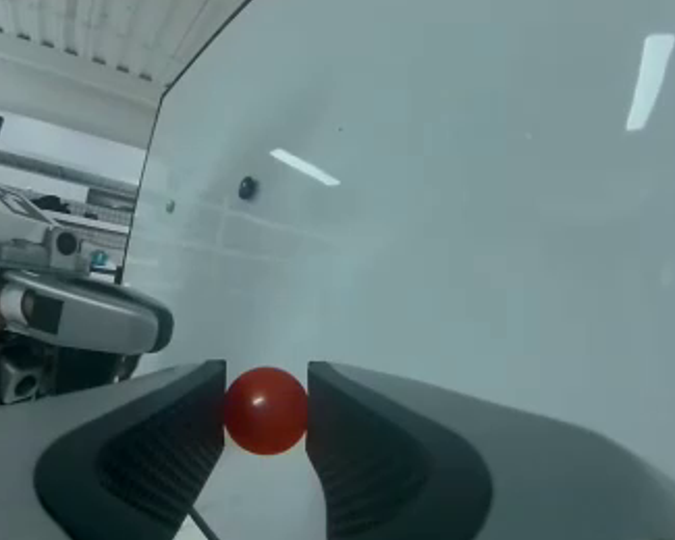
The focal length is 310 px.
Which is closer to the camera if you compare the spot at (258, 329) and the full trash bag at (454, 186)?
I can't see the full trash bag here.
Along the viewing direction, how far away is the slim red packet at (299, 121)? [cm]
I'd need a view that shows the slim red packet, and this one doesn't.
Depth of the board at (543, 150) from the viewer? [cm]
roughly 15.8 cm
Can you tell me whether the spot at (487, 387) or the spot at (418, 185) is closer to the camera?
the spot at (487, 387)
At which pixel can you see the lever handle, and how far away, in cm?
This photo doesn't show any lever handle.
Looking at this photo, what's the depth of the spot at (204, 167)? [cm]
roughly 46.9 cm
